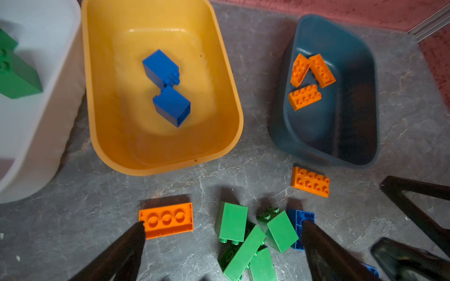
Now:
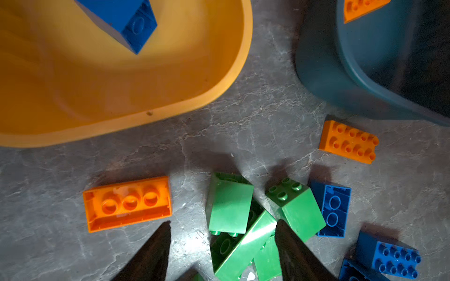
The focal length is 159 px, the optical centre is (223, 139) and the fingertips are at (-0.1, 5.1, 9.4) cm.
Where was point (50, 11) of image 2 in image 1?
[134, 106]
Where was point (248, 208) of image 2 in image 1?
[245, 225]
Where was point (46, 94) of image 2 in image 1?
[127, 150]
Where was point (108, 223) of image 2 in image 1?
[151, 234]
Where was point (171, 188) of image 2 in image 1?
[192, 212]
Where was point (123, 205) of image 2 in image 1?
[162, 221]
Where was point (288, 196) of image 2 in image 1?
[271, 216]
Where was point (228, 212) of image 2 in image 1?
[231, 225]
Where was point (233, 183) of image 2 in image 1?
[234, 205]
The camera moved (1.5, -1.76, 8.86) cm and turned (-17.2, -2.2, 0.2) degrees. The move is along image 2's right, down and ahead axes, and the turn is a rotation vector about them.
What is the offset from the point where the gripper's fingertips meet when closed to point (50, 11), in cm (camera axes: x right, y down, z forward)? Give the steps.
Match in image 1: (134, 106)
Lens distortion: small
Corrected for the turn = (134, 106) rotated by (17.2, 2.2, -0.2) degrees = (132, 53)
Parallax in x = 132 - 50 = 82 px
Pixels from centre = 132 - 223 = -91 px
Depth = (focal length × move right - pixels from centre × move ahead) / parallax = (159 × 1.5 - (-91) × 8.86) / 82 = (238.5 - (-806.26)) / 82 = 1044.76 / 82 = 12.7 cm
Right of the camera ≈ -13.9 cm
Down from the camera ≈ -9.6 cm
Offset = (right, down, depth) - fingertips = (-13.9, -9.6, 12.7) - (-0.1, 5.1, 9.4) = (-13.8, -14.7, 3.3) cm
If I closed now, would that point be between the fingertips? no
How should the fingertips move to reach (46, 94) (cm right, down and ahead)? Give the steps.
Match in image 1: (127, 150)
Lens distortion: small
Corrected for the turn = (127, 150) rotated by (17.2, 2.2, -0.2) degrees = (133, 102)
Parallax in x = 133 - 46 = 87 px
Pixels from centre = 133 - 223 = -90 px
Depth = (focal length × move right - pixels from centre × move ahead) / parallax = (159 × 1.5 - (-90) × 8.86) / 87 = (238.5 - (-797.4)) / 87 = 1035.9 / 87 = 11.9 cm
Right of the camera ≈ -13.3 cm
Down from the camera ≈ -3.2 cm
Offset = (right, down, depth) - fingertips = (-13.3, -3.2, 11.9) - (-0.1, 5.1, 9.4) = (-13.2, -8.3, 2.5) cm
If I closed now, would that point be between the fingertips? no
